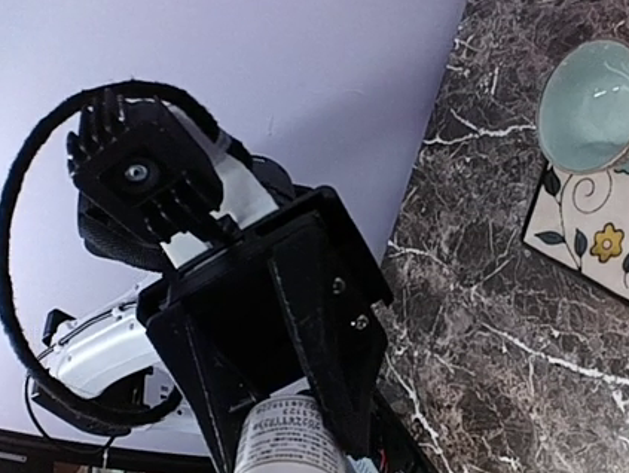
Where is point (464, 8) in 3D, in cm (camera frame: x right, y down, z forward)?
(21.9, -34.5, 69.0)

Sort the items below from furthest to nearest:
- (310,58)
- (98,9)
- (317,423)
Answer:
(310,58) > (98,9) > (317,423)

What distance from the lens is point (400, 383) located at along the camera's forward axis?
657mm

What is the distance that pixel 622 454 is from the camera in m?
0.329

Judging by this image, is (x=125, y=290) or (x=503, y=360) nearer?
(x=503, y=360)

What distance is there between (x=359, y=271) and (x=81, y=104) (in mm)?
130

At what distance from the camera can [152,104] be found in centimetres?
14.6

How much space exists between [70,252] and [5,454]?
45.9cm

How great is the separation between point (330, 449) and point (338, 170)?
65.0cm

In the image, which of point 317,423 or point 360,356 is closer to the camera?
point 317,423

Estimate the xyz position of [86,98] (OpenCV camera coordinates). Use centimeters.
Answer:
(-7.8, -4.7, 15.9)

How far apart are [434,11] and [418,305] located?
46.0 cm

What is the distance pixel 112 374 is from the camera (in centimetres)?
40.7

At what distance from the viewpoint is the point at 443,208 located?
65.1cm

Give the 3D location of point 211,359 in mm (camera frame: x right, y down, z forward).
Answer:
(-38, 44, 180)

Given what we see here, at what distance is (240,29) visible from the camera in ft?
2.204

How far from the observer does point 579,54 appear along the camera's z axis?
37.6cm

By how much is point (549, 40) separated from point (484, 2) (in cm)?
17.9

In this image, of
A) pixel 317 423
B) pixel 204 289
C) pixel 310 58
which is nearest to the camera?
pixel 317 423

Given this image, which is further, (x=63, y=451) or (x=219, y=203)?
(x=63, y=451)

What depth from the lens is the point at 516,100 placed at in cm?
55.1

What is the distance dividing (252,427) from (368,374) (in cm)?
5.5

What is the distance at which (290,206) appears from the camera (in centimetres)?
21.1
